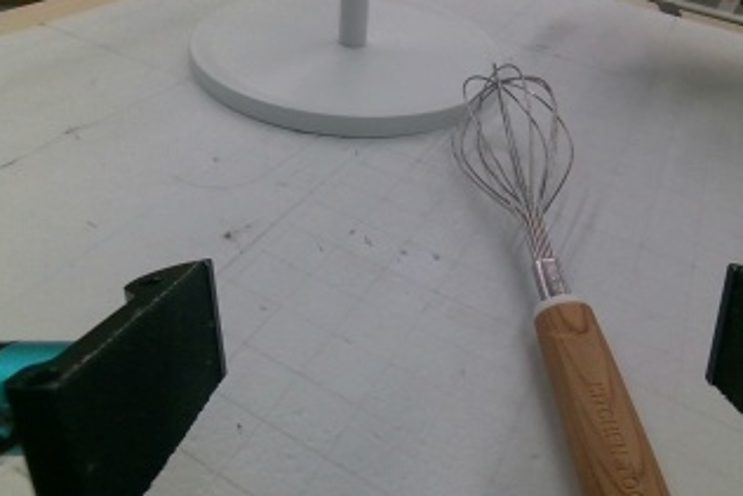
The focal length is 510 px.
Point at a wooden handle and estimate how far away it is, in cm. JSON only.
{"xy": [626, 494], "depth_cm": 13.8}
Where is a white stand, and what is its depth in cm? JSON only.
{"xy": [360, 83], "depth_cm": 31.0}
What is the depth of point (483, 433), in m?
0.165
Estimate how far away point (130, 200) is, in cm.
22.6
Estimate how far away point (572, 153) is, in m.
0.300
